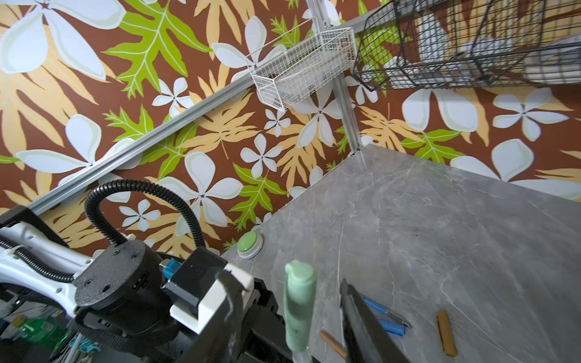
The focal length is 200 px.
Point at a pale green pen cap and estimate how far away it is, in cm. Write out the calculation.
Pixel: (301, 274)
Edge pixels: (284, 305), (313, 306)
Apparent size = √((313 - 284)² + (306 - 305)²) = 29 px
True size ≈ 1.2 cm
Distance = focal length × true size / apparent size = 200 × 1.2 / 29 = 8.3 cm
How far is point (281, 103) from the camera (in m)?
0.520
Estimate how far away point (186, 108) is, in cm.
57.6
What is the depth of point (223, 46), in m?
0.569
